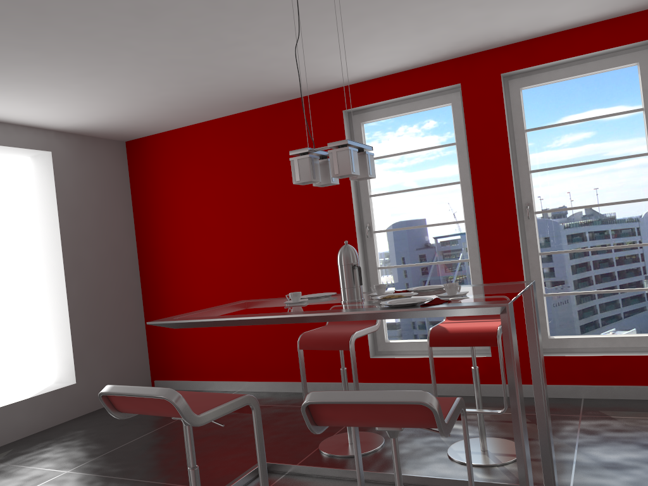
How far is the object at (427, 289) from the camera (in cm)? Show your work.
Edges: (406, 289), (444, 289)
Physical size ~ 18.7 cm
Size in the image = 444 - 406 = 38 px
Focal length ~ 560 px
Distance = focal length * physical size / size in the image = 560 * 18.7 / 38 = 275.6 cm
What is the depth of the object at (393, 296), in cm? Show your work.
Edges: (370, 297), (417, 295)
Physical size ~ 21.3 cm
Size in the image = sqrt((417 - 370)**2 + (297 - 295)**2) = 47 px
Distance = focal length * physical size / size in the image = 560 * 21.3 / 47 = 253.8 cm
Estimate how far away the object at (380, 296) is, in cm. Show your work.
Edges: (368, 295), (394, 293)
Physical size ~ 12.7 cm
Size in the image = sqrt((394 - 368)**2 + (295 - 293)**2) = 26 px
Distance = focal length * physical size / size in the image = 560 * 12.7 / 26 = 273.5 cm
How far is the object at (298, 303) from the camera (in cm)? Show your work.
Edges: (284, 303), (308, 302)
Physical size ~ 12.1 cm
Size in the image = sqrt((308 - 284)**2 + (303 - 302)**2) = 24 px
Distance = focal length * physical size / size in the image = 560 * 12.1 / 24 = 282.3 cm
